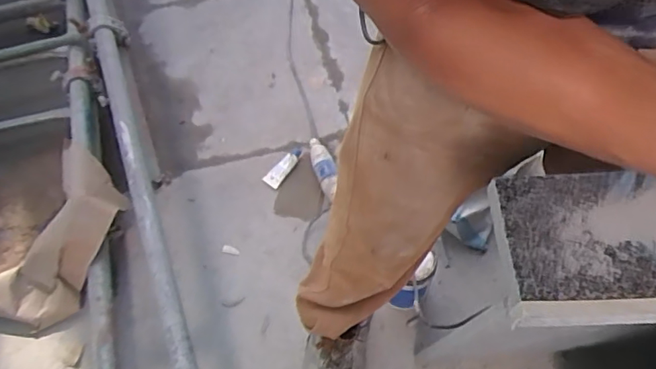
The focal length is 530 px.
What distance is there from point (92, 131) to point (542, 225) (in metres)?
1.047

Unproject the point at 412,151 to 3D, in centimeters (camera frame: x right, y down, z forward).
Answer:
(8.8, -3.4, 55.3)

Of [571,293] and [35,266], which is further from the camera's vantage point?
[35,266]

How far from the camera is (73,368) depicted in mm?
1038

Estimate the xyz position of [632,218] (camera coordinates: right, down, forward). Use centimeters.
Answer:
(19.9, 2.2, 34.7)

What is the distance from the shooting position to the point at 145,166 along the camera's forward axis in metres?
1.063

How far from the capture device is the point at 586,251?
13.24 inches

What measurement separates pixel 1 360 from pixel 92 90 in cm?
58.6

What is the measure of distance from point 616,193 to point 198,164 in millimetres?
1055

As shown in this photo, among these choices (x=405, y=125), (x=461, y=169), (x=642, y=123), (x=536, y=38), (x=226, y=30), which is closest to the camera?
(x=642, y=123)

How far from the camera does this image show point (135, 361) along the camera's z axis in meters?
1.028

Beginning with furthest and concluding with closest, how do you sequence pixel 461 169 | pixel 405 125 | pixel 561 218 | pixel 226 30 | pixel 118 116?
1. pixel 226 30
2. pixel 118 116
3. pixel 461 169
4. pixel 405 125
5. pixel 561 218

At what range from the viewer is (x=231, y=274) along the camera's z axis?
3.703ft

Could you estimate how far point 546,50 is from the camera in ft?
0.986

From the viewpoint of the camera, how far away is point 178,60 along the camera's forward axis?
1354mm

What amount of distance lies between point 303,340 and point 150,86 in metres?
0.735

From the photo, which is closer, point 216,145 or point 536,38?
point 536,38

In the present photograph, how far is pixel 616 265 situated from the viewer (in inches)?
13.04

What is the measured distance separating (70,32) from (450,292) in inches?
38.75

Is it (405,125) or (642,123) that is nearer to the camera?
(642,123)

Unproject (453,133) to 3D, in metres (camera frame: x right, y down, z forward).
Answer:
(0.124, -0.050, 0.526)

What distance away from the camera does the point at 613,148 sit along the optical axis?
28.1 cm

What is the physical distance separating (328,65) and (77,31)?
0.595 m
